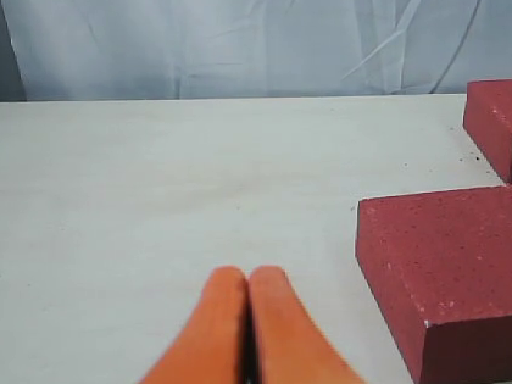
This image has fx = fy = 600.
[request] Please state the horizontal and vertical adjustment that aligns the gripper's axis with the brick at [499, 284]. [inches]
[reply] 5.5 to the right / 4.3 down
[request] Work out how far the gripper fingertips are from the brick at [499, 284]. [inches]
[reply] 10.0
